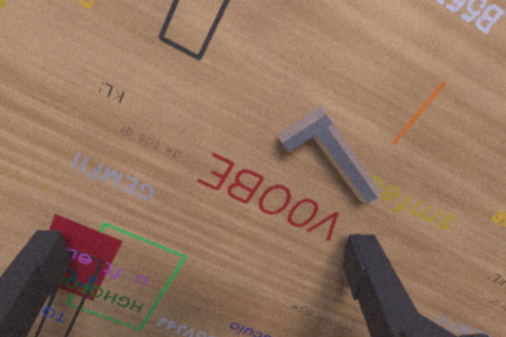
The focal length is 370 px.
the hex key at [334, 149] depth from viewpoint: 0.112 meters.
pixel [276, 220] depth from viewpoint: 0.133 meters.
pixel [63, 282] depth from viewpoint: 0.152 meters.
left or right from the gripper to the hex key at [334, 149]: Right.
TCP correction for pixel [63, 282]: Left: 0.059 meters; down: 0.025 meters.
